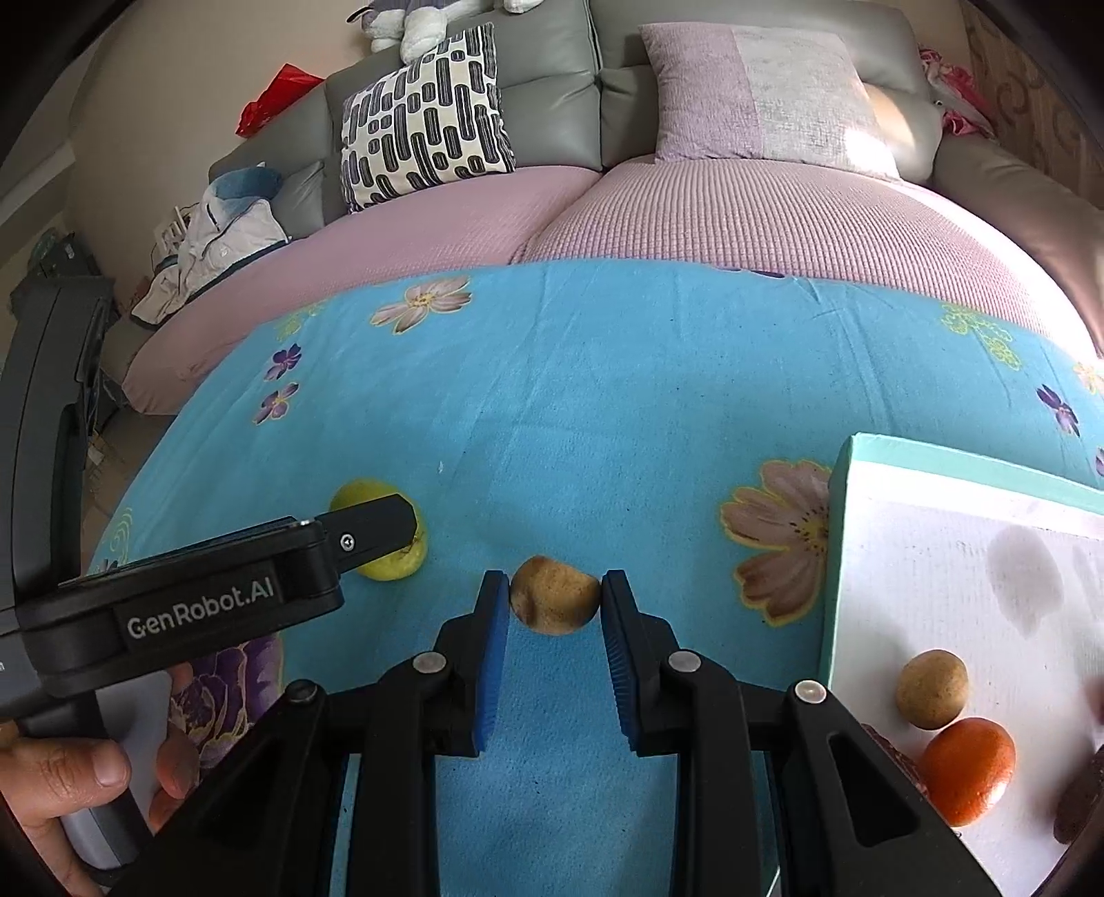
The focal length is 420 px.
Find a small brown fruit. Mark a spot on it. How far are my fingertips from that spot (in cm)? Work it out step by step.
Where the fingertips would meet: at (553, 591), depth ≈ 12.9 cm
Small brown fruit: at (553, 599), depth ≈ 11.0 cm
Forward = object depth − fingertip depth = 11.0 − 12.9 = -1.9 cm
Right of the fingertips ≈ 0.0 cm
Down from the fingertips ≈ -0.3 cm
Distance = √(forward² + right² + down²) = √((-1.9)² + 0.0² + (-0.3)²) = 1.9 cm
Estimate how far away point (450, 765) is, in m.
0.110
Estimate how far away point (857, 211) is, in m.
0.283
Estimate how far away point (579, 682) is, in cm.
12.2
